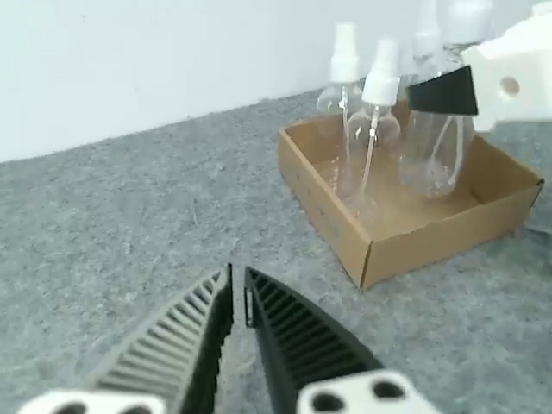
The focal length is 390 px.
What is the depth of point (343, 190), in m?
0.35
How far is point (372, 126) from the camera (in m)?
0.30
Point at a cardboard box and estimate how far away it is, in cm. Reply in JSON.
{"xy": [420, 230], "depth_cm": 25.9}
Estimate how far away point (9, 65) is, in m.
0.39
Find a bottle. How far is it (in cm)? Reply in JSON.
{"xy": [374, 127], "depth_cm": 29.9}
